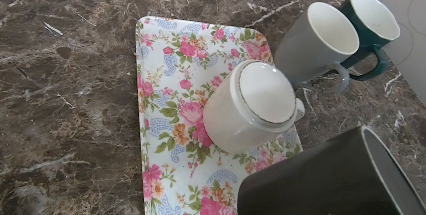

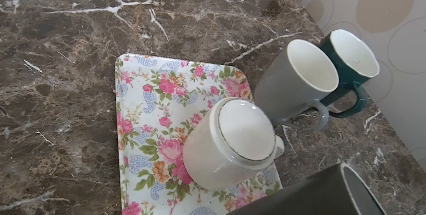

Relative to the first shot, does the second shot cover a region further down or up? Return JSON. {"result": "up"}
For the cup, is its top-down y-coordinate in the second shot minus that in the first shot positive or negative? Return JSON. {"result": "positive"}
